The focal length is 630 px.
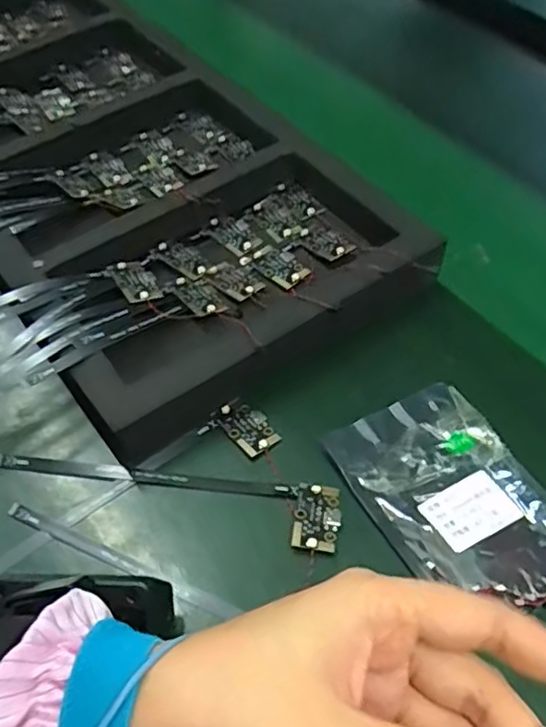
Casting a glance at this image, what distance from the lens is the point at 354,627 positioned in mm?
174

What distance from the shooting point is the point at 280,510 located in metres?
0.303

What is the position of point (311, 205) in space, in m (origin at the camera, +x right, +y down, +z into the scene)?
(0.025, -0.103, 0.441)

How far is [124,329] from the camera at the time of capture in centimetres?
34.8

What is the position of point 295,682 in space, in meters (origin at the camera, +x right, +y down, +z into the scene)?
(0.006, 0.087, 0.161)

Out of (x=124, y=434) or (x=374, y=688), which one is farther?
(x=124, y=434)

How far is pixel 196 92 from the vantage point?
0.509 metres

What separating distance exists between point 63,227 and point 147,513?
20.2 centimetres

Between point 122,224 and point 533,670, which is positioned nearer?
point 533,670

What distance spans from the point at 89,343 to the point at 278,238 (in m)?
0.148

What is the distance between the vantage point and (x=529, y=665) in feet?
0.582

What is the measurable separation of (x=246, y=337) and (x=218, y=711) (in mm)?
209

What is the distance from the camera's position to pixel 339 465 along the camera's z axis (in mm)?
317

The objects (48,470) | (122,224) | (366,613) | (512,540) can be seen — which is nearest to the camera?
(366,613)

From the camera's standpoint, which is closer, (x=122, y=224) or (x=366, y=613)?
(x=366, y=613)

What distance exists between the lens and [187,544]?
29.5cm

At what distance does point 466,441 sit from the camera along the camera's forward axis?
32.6 cm

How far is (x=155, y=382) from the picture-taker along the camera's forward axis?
31.9 centimetres

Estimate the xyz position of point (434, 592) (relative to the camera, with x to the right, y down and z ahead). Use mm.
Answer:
(49, 69, 184)

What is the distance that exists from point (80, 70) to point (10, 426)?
0.347 meters

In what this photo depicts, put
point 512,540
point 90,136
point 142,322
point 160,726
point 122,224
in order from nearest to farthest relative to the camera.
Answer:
point 160,726, point 512,540, point 142,322, point 122,224, point 90,136

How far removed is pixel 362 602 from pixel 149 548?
143 millimetres

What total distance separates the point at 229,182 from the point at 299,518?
0.745ft
